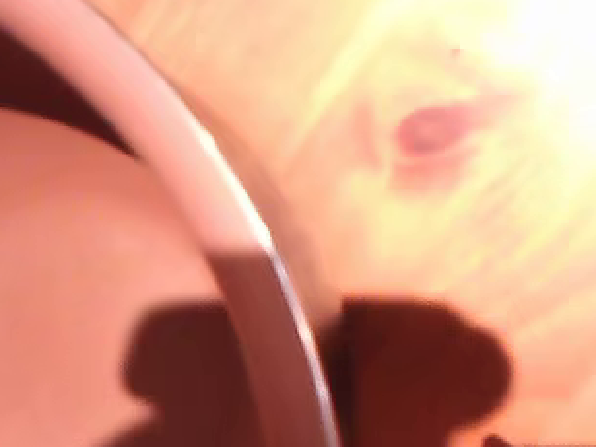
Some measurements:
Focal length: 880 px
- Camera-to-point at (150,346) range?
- around 8.8 inches
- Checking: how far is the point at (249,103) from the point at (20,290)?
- around 3.0 inches
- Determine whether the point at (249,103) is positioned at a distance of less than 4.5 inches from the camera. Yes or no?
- no
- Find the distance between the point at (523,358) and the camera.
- around 8.2 inches
